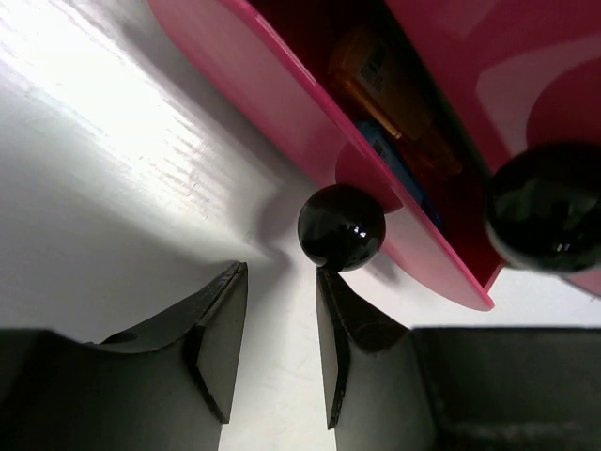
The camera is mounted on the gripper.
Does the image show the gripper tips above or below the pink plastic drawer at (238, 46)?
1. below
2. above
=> 1
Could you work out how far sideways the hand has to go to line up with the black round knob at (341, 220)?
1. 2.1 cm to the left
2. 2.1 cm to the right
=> 2
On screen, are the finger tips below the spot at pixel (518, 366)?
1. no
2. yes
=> 1
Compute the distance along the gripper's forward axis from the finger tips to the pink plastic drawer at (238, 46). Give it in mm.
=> 9 mm.
